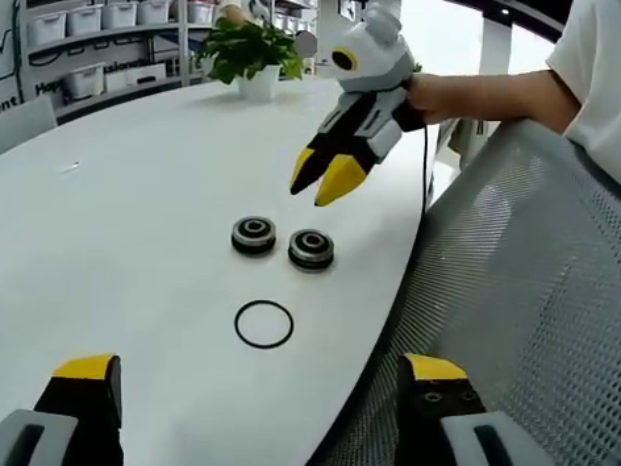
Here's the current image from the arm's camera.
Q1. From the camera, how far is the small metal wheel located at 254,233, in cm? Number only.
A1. 26.1

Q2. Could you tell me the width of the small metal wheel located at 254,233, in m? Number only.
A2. 0.041

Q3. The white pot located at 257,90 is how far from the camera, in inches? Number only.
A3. 33.3

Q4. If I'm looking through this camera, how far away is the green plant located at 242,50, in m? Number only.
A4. 0.745

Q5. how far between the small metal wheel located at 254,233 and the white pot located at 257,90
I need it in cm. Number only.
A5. 75.6

